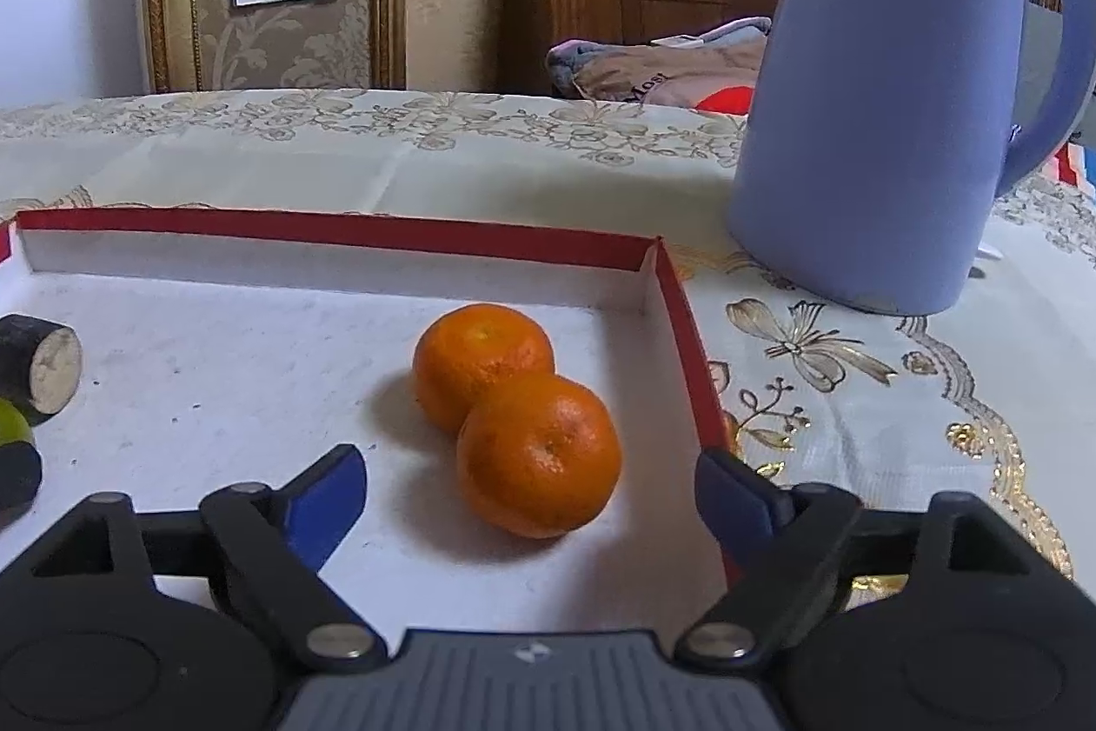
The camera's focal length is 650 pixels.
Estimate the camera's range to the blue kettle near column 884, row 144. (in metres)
roughly 0.258 m

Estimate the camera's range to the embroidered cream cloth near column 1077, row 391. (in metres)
roughly 0.231 m

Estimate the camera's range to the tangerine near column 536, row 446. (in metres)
roughly 0.155 m

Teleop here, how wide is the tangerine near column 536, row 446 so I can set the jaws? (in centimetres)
roughly 4.2 cm

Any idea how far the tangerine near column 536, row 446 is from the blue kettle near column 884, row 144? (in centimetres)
roughly 21.7 cm

